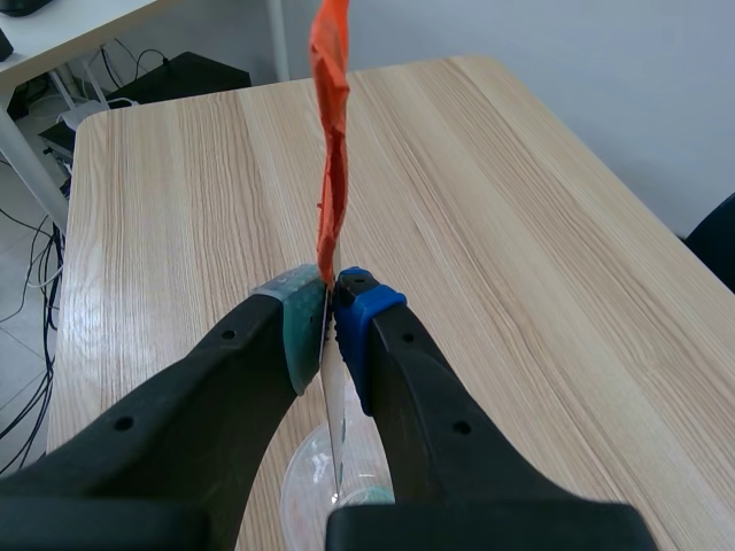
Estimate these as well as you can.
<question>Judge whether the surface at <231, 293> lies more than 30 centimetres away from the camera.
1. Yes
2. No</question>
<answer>1</answer>
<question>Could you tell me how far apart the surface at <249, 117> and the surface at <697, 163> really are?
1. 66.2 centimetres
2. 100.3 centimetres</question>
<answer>1</answer>
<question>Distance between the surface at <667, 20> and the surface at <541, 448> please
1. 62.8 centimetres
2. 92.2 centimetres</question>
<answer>1</answer>
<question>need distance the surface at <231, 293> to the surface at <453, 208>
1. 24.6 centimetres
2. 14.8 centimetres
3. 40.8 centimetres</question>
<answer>1</answer>
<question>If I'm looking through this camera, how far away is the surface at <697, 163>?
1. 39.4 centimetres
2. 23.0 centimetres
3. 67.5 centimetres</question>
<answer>3</answer>
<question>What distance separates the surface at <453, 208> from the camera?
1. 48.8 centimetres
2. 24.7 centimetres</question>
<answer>1</answer>
